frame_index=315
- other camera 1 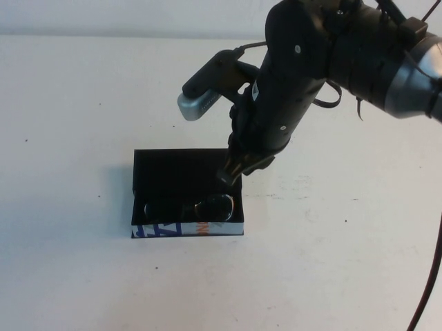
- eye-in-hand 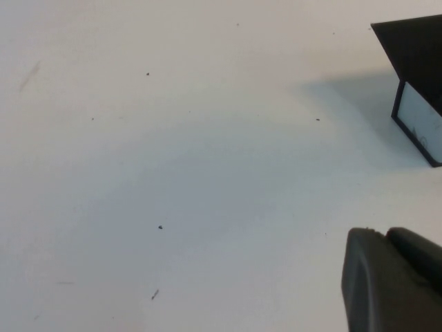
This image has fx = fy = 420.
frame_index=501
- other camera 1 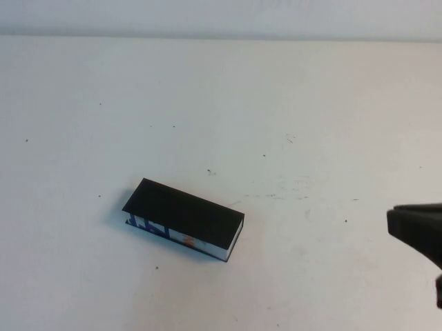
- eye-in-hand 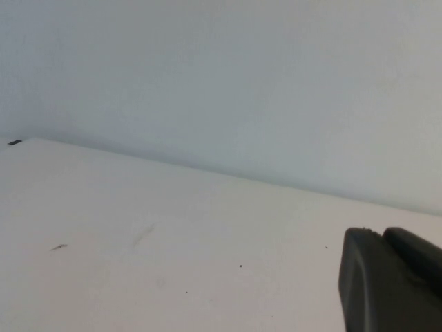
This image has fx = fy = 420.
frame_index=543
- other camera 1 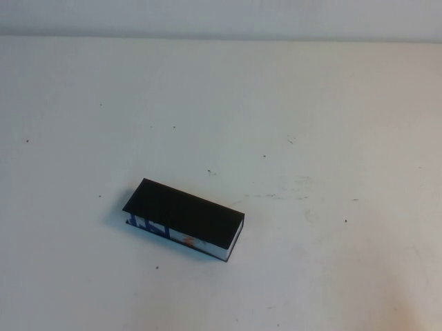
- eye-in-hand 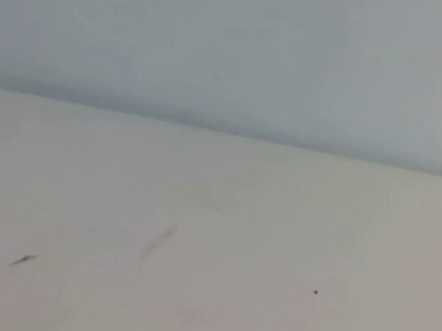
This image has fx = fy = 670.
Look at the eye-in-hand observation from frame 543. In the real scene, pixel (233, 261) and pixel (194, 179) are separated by 16.6 centimetres, point to point.
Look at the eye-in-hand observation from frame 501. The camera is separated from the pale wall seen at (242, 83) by 71.1 centimetres.
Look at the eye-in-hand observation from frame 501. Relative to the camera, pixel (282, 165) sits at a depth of 76.6 centimetres.
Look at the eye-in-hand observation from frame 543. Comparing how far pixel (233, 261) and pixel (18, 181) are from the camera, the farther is pixel (18, 181).
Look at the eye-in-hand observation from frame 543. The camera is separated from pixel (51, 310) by 47.3 centimetres.
